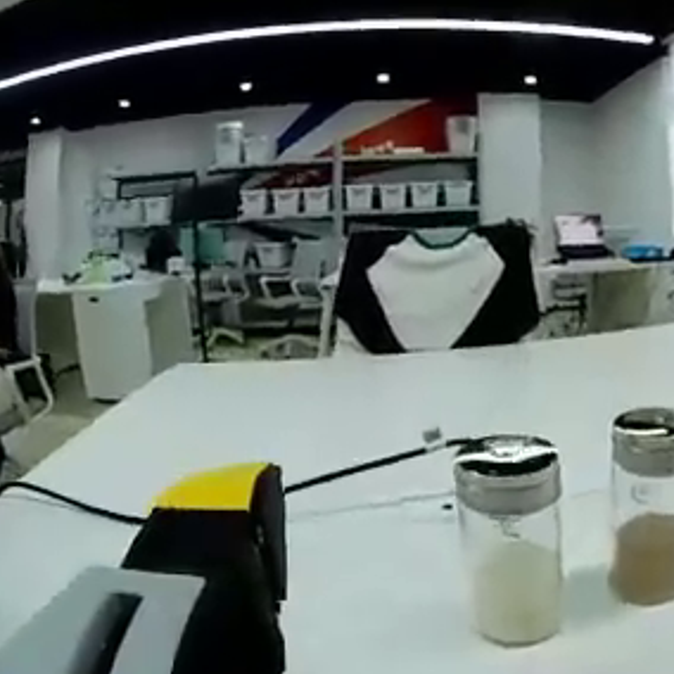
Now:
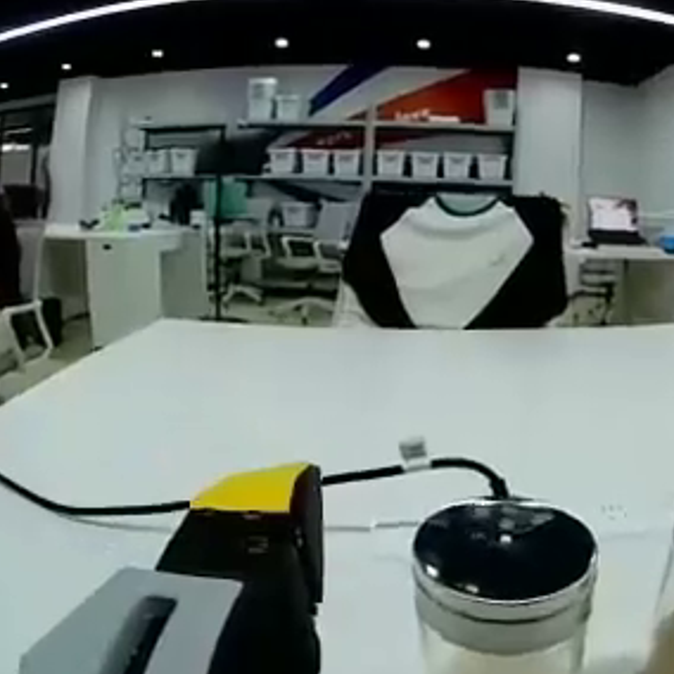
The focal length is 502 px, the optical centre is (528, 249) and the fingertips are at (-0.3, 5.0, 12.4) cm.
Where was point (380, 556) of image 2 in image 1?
[414, 519]
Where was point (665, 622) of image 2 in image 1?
[621, 531]
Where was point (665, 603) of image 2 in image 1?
[619, 517]
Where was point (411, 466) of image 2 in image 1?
[432, 446]
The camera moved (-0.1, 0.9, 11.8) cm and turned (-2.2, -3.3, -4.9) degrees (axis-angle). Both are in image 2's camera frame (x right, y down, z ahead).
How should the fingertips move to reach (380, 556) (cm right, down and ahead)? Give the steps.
Same point in image 1: (414, 519)
Lens distortion: too large to triangulate
Estimated depth ≈ 26.1 cm
Right of the camera ≈ -9.3 cm
Down from the camera ≈ 19.2 cm
From the fingertips = (right, down, depth) − fingertips = (-9.3, 19.2, 26.1) − (-0.3, 5.0, 12.4) = (-9.0, 14.2, 13.7) cm
Between the fingers? no
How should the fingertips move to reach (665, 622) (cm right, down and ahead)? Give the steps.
Same point in image 1: (621, 531)
Lens distortion: too large to triangulate
Estimated depth ≈ 15.0 cm
Right of the camera ≈ 5.3 cm
Down from the camera ≈ 14.6 cm
From the fingertips = (right, down, depth) − fingertips = (5.3, 14.6, 15.0) − (-0.3, 5.0, 12.4) = (5.6, 9.6, 2.6) cm
Between the fingers? no
